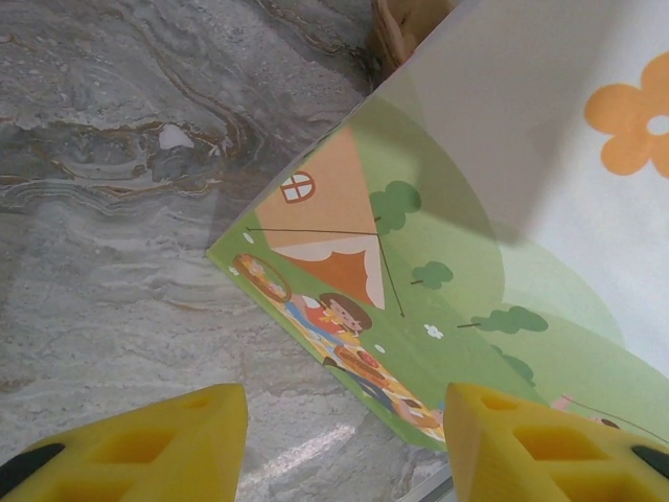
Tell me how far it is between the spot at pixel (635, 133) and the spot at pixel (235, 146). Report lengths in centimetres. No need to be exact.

26

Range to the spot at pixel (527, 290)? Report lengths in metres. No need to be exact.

0.12

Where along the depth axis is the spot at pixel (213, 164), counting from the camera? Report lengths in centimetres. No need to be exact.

28

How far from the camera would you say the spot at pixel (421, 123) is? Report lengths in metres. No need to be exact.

0.11

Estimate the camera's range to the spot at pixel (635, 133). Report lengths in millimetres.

82

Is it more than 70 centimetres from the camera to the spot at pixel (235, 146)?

no

